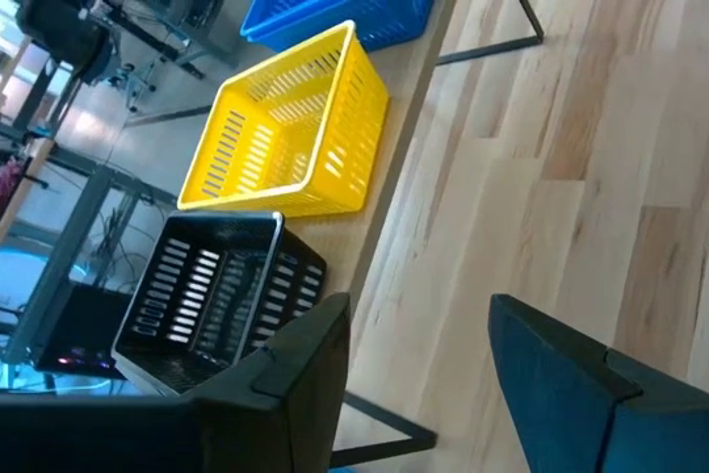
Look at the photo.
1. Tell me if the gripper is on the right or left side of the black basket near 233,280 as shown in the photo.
right
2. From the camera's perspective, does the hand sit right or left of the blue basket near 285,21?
right
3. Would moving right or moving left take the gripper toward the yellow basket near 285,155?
left
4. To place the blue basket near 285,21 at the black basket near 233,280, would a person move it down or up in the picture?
down
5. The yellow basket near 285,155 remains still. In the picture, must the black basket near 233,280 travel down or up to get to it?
up
